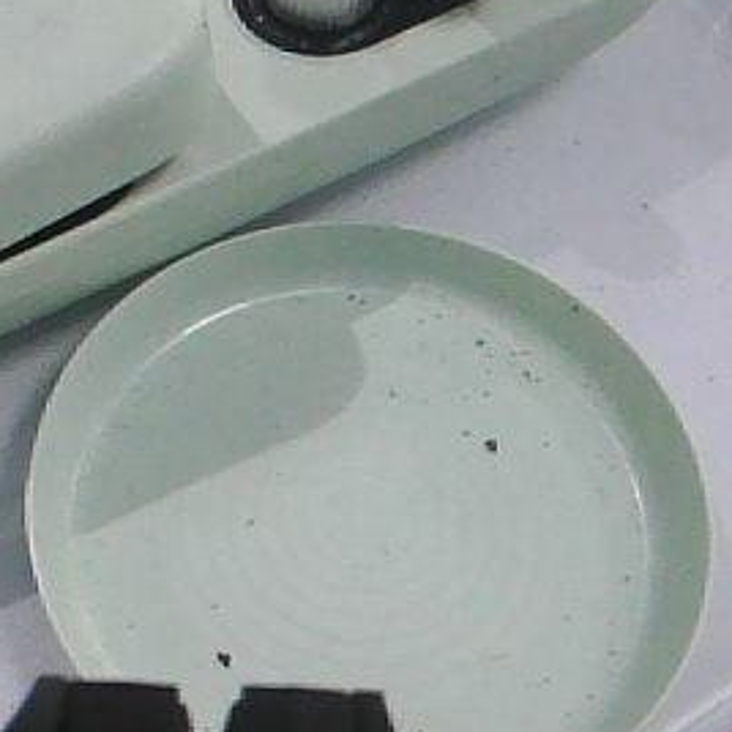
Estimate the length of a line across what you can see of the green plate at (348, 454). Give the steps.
Real size ≈ 18.4 cm
Opposite edges: (44, 414), (700, 602)
Apparent size = sqrt((700 - 44)^2 + (602 - 414)^2) = 682 px
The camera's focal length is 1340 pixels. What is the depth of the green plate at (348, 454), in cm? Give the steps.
Depth = focal length * real size / apparent size = 1340 * 18.4 / 682 = 36.2 cm
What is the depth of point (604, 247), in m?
0.431
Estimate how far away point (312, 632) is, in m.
0.361
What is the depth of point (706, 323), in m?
0.417
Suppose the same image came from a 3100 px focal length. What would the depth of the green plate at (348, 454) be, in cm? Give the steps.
Depth = focal length * real size / apparent size = 3100 * 18.4 / 682 = 83.6 cm
